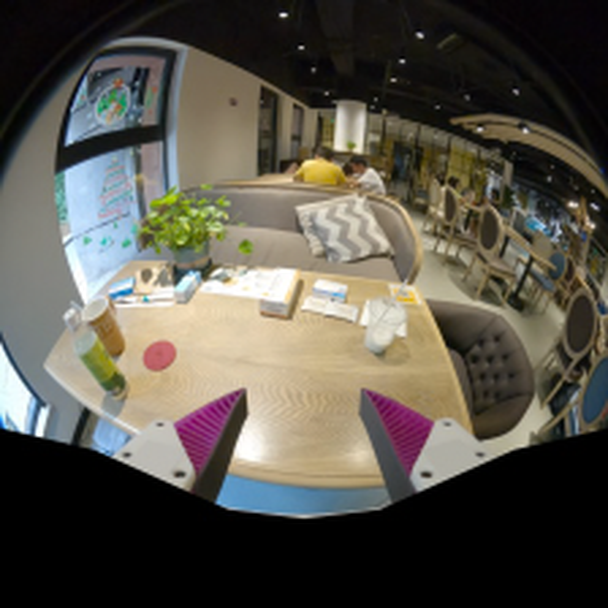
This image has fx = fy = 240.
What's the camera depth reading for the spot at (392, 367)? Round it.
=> 49 centimeters
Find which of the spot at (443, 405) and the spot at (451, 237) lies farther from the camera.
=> the spot at (451, 237)
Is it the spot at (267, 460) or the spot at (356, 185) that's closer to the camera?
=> the spot at (267, 460)
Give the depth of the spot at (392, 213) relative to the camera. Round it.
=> 138 centimeters
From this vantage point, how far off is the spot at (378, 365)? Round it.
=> 49 centimeters
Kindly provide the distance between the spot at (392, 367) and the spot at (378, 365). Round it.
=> 3 centimeters
